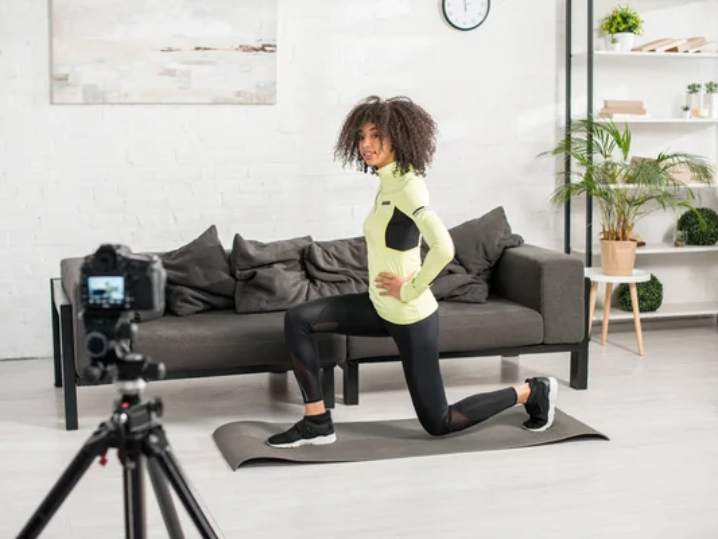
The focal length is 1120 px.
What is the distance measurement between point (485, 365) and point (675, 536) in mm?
2271

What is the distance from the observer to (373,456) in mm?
4001

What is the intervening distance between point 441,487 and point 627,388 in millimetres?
1610

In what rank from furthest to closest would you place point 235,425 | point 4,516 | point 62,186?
1. point 62,186
2. point 235,425
3. point 4,516

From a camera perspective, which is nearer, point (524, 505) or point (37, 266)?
point (524, 505)

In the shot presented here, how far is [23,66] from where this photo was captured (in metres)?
5.38

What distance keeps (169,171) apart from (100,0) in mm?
888

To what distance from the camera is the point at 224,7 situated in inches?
218

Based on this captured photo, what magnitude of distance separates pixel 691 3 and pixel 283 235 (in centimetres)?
266

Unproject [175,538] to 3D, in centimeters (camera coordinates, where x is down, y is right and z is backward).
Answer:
(59, -40, -245)

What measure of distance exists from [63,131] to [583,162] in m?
2.64

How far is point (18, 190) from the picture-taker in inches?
214

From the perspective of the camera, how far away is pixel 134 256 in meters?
2.25

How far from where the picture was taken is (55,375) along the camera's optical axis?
16.5ft

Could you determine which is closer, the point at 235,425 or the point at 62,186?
the point at 235,425

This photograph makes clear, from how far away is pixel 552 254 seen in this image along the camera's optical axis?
16.6ft

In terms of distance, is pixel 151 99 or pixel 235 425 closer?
pixel 235 425

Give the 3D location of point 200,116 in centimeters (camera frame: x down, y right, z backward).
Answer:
(-77, -80, -562)

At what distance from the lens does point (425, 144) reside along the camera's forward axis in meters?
3.98

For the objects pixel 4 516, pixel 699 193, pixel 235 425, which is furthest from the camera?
pixel 699 193

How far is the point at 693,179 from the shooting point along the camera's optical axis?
6152 millimetres

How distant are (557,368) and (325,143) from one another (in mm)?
1641

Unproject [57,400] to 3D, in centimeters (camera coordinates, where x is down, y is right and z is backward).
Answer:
(56, -130, -480)
